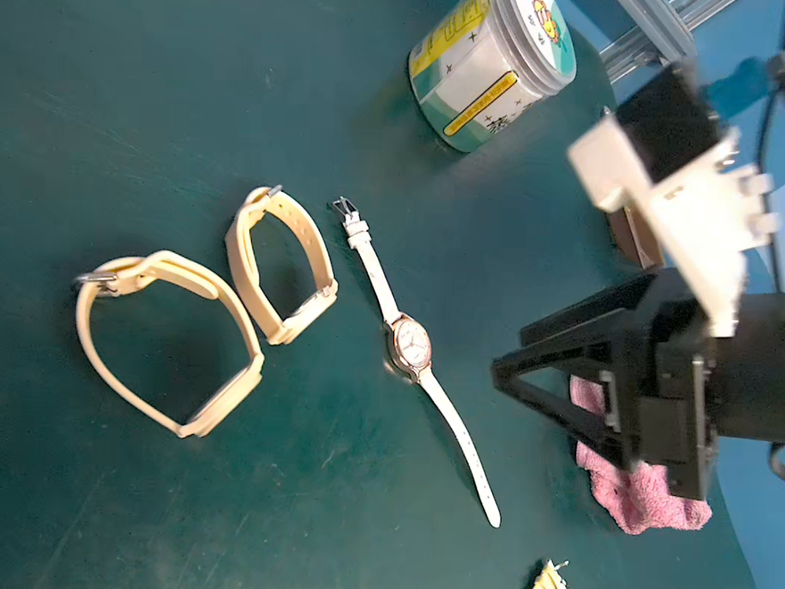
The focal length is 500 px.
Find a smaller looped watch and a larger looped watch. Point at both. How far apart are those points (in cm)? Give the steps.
Smaller looped watch: at (305, 317), depth ≈ 21.4 cm
Larger looped watch: at (225, 398), depth ≈ 17.4 cm
Difference across the image ≈ 3.5 cm
Depth difference = 21.4 − 17.4 = 4.0 cm
Distance = √(difference across the image² + depth difference²) = √(3.5² + 4.0²) = 5.3 cm
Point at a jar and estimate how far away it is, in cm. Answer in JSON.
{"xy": [494, 59], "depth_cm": 31.4}
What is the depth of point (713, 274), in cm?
17.8
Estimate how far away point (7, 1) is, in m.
0.190
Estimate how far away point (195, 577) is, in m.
0.187
